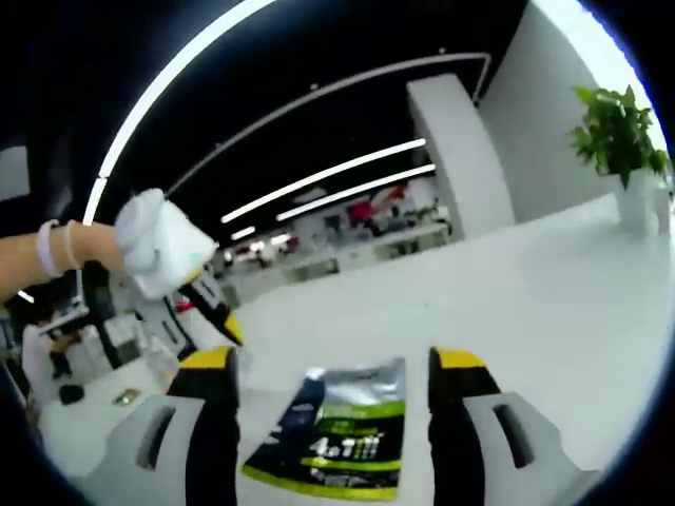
Compare the pouch at pixel (x=342, y=427) with the table at pixel (x=506, y=296): which one is closer to the camera?
pouch
depth of the surface at (x=456, y=174)
In meters, please. Number only.
2.125
Let me know the depth of the surface at (x=361, y=263). In meters, please. Number only.
2.368
Work out how far the surface at (x=286, y=316) is from the camera's viewpoint. In meters, please. Number only.
0.549
I wonder if the surface at (x=401, y=357) is further away from the camera than the surface at (x=373, y=389).
Yes
Please tell me the depth of the surface at (x=271, y=405) as seen from the camera. In meters, please. Number only.
0.198
For the log: distance between the pouch at pixel (x=342, y=427) and the surface at (x=373, y=389), in meters? Number only.
0.053
Measure the surface at (x=361, y=263) to the table at pixel (x=506, y=296), straight line. In meters, please. Number only.
2.113
